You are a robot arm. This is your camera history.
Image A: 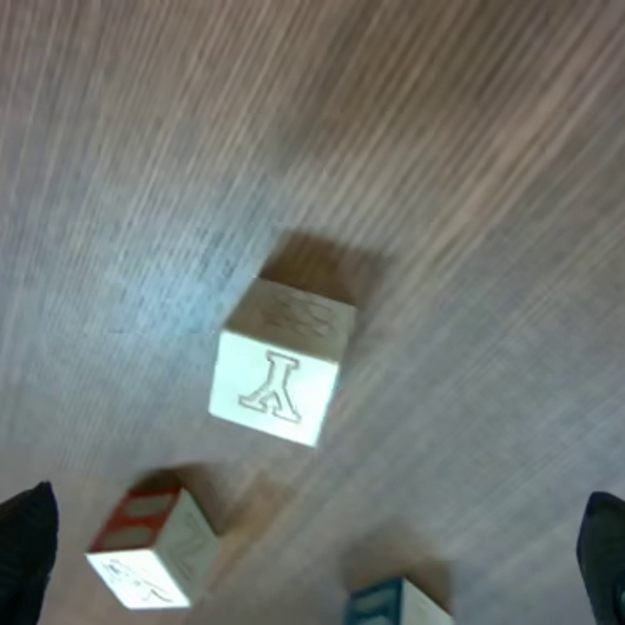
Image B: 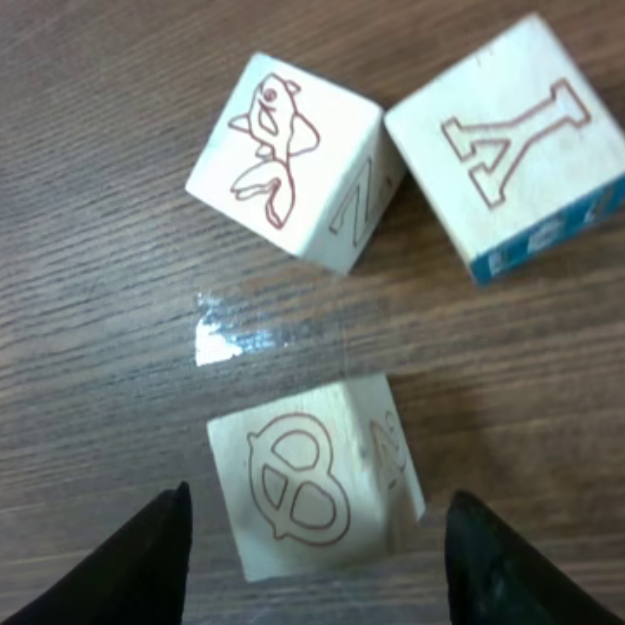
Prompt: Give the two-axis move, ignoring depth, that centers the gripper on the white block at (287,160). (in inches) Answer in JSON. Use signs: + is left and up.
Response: {"left_in": 0.2, "up_in": 2.1}

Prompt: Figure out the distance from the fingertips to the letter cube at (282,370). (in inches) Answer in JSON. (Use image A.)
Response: {"answer_in": 2.0}

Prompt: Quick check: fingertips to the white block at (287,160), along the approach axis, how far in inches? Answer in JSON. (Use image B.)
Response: {"answer_in": 1.3}

